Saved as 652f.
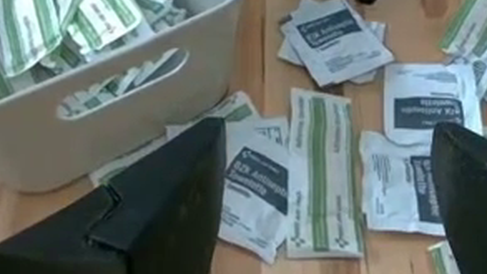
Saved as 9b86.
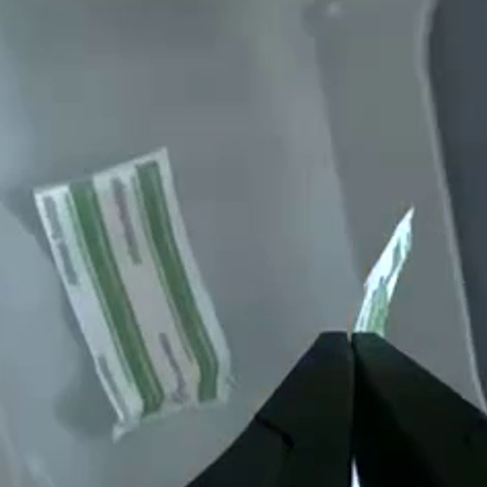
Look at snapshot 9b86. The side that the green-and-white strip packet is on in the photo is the left.
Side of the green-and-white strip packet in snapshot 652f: right.
